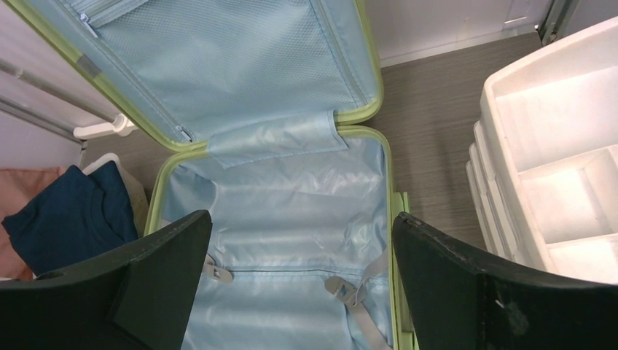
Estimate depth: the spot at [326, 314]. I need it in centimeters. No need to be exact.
49 centimetres
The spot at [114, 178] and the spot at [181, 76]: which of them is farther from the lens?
the spot at [114, 178]
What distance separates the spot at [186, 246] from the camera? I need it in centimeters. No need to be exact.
12 centimetres
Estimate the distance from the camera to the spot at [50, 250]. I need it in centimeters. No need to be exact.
59 centimetres
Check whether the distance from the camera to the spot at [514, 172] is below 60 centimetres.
yes
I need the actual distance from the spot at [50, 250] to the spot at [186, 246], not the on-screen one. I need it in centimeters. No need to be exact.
65 centimetres
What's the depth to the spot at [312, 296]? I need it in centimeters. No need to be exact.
51 centimetres
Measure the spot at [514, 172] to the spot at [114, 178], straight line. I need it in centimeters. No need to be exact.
66 centimetres
